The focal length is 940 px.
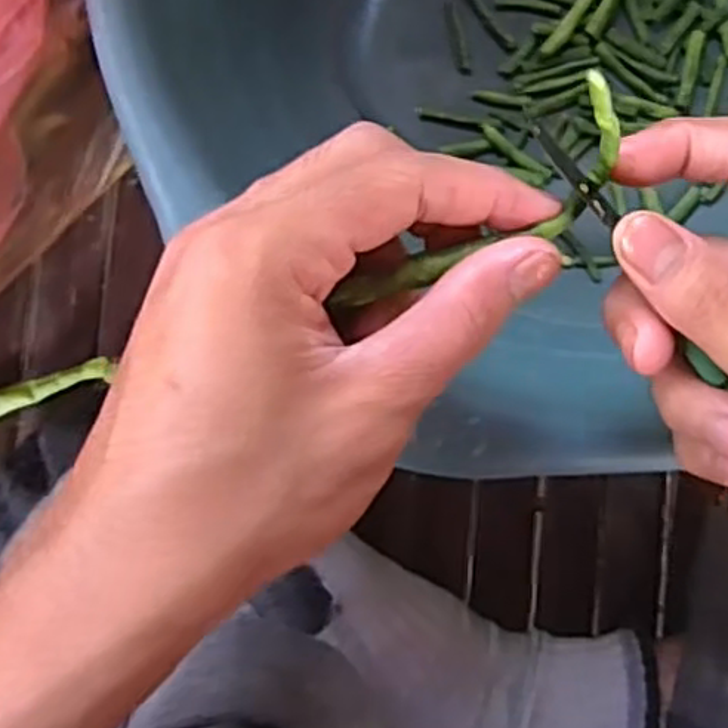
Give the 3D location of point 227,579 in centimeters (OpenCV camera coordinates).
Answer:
(-2.5, 4.1, 21.0)

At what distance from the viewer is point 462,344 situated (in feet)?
0.722

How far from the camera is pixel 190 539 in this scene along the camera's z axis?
20.5cm

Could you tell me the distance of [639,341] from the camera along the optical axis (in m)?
0.227

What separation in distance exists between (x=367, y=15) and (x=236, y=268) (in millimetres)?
282

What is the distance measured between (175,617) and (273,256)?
74 mm

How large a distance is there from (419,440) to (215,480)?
0.104 meters

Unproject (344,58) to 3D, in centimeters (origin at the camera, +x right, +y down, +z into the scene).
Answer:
(-0.9, -14.5, 43.7)

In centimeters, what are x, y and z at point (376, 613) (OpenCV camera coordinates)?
(0.9, 9.7, 40.9)

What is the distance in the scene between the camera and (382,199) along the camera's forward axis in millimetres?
210

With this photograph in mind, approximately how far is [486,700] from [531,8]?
31.2 centimetres

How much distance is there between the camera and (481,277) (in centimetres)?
22.2

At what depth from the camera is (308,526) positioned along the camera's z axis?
0.213 metres

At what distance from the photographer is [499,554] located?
0.470 metres

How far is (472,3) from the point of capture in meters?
0.434

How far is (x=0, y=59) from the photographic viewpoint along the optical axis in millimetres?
305
